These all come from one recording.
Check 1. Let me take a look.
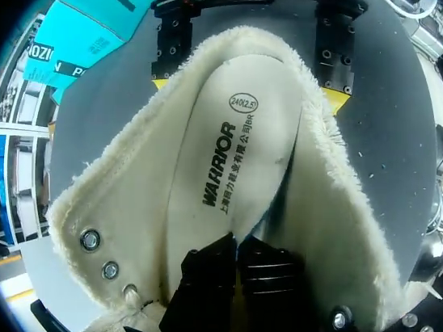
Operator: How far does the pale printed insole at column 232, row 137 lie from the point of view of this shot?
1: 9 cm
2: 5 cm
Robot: 1
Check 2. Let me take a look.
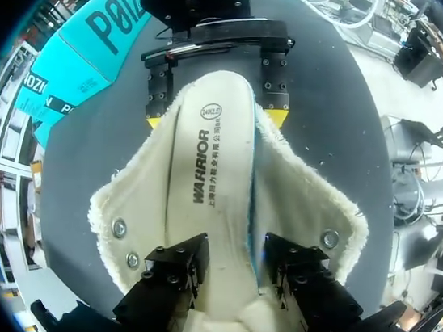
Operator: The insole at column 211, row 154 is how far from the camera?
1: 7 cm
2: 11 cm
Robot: 2
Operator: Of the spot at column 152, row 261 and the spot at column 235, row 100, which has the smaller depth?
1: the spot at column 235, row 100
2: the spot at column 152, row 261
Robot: 2
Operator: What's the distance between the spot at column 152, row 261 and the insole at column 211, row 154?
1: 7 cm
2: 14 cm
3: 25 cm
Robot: 1
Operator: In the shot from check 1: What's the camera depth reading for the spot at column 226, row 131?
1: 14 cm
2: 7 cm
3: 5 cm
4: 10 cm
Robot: 4
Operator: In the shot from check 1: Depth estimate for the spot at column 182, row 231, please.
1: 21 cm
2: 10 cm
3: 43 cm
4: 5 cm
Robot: 2
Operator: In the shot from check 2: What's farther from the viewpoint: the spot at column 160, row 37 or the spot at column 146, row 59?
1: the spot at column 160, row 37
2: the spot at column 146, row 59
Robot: 1
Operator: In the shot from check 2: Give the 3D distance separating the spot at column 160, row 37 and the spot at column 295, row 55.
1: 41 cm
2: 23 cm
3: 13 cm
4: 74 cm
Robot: 2
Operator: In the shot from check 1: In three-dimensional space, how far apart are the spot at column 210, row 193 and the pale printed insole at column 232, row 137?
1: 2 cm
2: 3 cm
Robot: 2
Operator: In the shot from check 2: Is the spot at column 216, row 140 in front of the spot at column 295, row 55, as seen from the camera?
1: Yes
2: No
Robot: 1
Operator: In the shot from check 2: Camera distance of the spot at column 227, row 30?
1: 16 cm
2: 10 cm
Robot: 2
